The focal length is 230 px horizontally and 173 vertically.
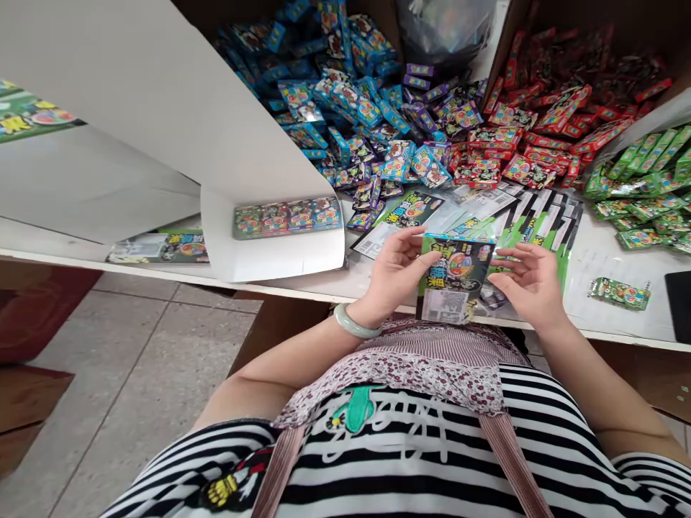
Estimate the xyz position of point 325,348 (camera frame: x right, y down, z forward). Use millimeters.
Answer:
(-21, 140, 299)

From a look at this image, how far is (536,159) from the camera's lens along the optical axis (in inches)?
12.20

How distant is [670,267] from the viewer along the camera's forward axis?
238 mm

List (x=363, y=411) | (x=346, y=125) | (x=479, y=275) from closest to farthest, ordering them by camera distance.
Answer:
1. (x=363, y=411)
2. (x=479, y=275)
3. (x=346, y=125)

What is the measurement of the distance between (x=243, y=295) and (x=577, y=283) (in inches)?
31.57

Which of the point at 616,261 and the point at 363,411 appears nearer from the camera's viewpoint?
the point at 363,411

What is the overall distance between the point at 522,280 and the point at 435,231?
167mm

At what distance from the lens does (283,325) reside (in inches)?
26.82

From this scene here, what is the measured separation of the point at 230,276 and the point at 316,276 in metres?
0.139

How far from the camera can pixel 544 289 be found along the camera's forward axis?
7.55 inches

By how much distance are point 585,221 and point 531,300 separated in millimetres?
318

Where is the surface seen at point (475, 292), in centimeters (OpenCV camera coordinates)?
(16.3, 5.8, 26.8)

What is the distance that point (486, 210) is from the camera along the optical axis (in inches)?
13.07

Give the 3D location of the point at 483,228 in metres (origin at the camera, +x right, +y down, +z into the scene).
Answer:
(0.210, -0.065, 0.322)

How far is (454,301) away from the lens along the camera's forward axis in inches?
11.43

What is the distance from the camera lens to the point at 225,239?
1.634ft

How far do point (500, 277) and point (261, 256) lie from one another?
412mm

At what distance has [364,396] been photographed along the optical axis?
17.8 cm

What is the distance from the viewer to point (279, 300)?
0.705 meters

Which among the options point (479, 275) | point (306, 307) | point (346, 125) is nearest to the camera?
point (479, 275)

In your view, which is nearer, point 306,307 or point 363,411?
point 363,411

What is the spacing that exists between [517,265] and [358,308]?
213 millimetres
